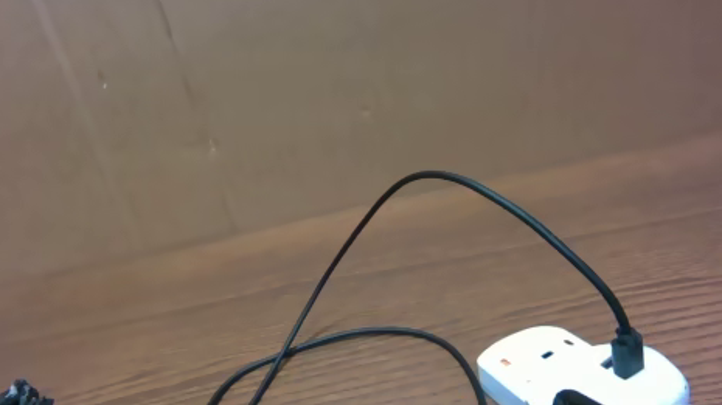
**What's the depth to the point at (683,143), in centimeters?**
60.6cm

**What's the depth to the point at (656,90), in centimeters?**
60.5cm

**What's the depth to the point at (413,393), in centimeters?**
33.7cm

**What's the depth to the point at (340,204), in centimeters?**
64.3cm

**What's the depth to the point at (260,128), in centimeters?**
60.4cm

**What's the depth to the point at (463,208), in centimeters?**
57.3cm

